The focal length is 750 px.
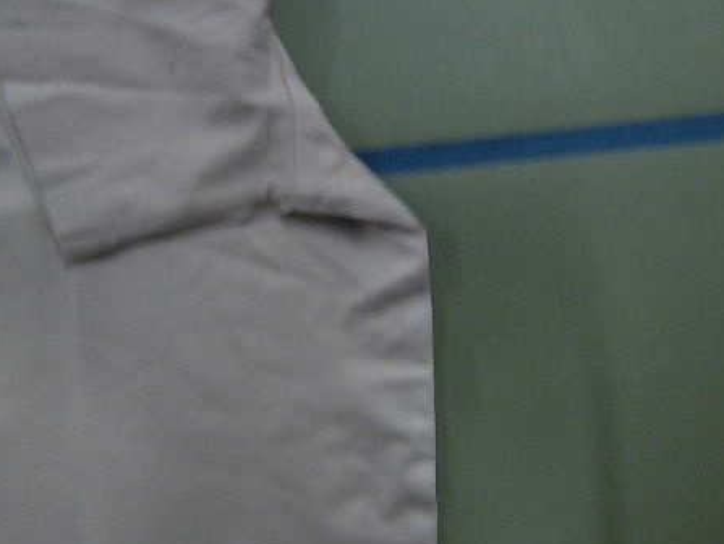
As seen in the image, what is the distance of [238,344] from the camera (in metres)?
0.25

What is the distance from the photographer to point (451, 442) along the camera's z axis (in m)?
0.24

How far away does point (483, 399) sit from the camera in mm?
244

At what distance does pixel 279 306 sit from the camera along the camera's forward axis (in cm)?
24.8

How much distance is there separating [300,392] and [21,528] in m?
0.10

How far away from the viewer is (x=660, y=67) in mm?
246

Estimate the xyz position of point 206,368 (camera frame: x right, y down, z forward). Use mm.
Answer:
(-51, 31, 247)

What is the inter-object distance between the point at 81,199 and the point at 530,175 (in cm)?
15.0

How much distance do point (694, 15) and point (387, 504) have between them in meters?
0.19

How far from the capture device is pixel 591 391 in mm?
241

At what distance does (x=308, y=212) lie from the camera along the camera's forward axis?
251mm

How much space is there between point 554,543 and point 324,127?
154mm

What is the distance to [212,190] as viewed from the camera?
250 millimetres

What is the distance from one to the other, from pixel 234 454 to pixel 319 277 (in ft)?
0.21

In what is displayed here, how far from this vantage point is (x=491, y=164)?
248 mm

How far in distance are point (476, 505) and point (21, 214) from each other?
179mm

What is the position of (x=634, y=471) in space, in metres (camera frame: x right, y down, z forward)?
(0.087, 0.064, 0.239)

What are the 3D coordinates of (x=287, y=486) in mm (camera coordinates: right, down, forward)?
(-24, 70, 247)
